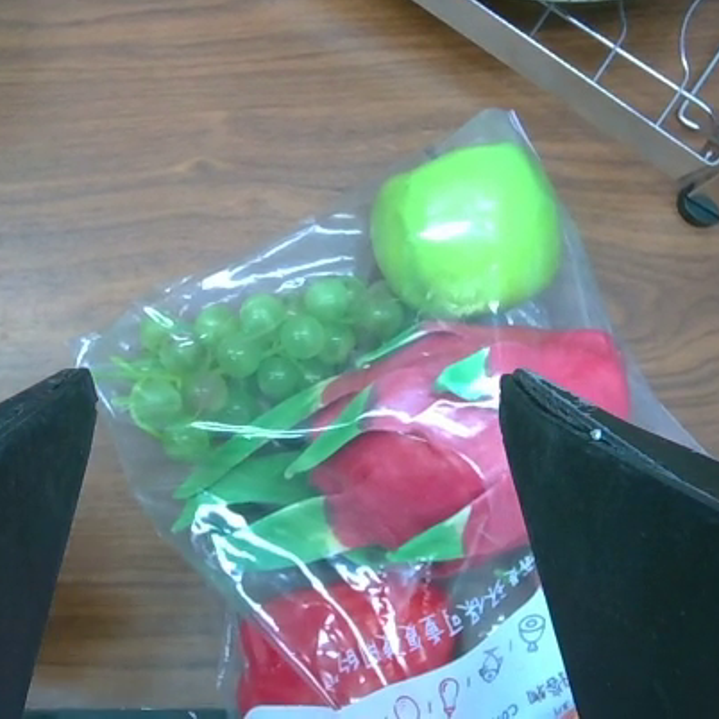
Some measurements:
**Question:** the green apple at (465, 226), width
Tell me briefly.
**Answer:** For the green apple at (465, 226), the width is 7.4 centimeters.

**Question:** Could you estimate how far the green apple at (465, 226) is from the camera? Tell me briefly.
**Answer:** The camera is separated from the green apple at (465, 226) by 27.2 centimeters.

